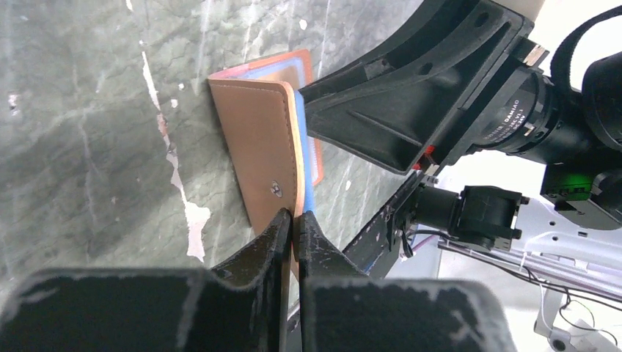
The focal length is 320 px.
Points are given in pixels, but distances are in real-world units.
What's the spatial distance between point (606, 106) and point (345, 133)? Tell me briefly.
Estimated: 147 millimeters.

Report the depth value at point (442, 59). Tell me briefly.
Maybe 161 millimeters.

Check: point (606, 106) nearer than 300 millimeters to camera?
yes

